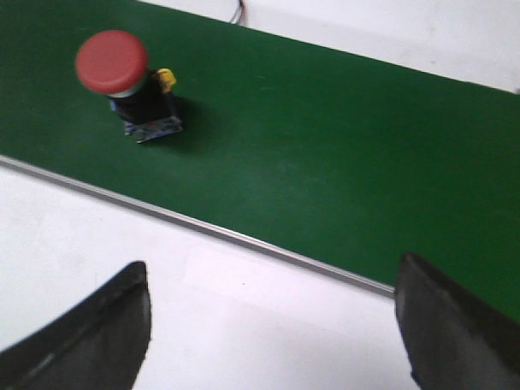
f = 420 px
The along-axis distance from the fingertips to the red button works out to 5.2 inches.
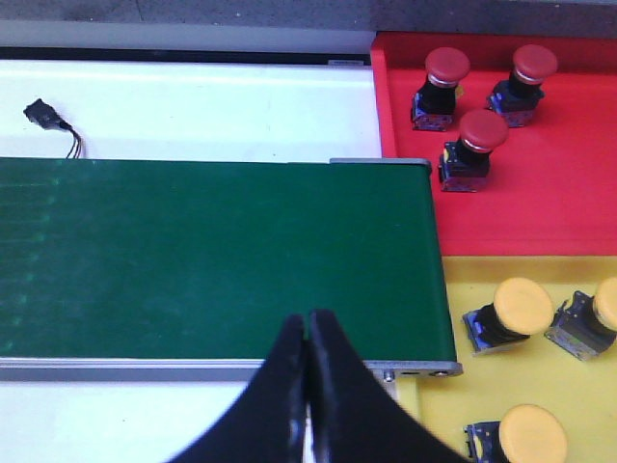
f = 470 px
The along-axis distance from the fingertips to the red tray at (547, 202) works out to 12.3 inches.
